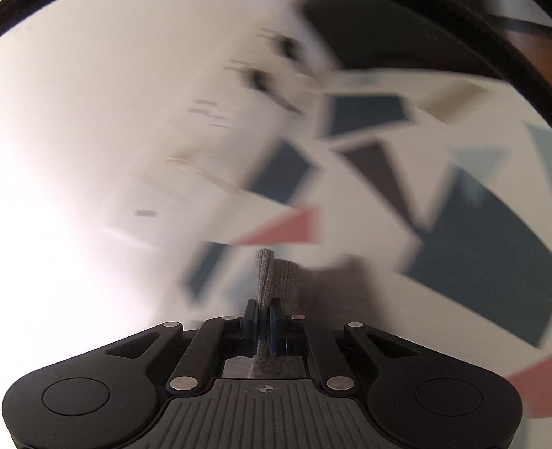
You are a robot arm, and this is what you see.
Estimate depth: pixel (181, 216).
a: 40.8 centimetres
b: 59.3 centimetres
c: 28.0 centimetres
a
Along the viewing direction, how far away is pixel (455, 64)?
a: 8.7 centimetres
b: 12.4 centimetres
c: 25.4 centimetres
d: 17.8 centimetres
c
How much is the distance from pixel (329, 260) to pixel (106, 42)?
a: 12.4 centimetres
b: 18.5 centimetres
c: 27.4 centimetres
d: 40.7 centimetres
d
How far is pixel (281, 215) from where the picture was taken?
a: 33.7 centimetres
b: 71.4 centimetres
a
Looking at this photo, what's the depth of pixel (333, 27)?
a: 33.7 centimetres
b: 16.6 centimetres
a
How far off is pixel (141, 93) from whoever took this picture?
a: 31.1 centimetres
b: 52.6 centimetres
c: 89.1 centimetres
a
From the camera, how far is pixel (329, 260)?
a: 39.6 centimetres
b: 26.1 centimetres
b
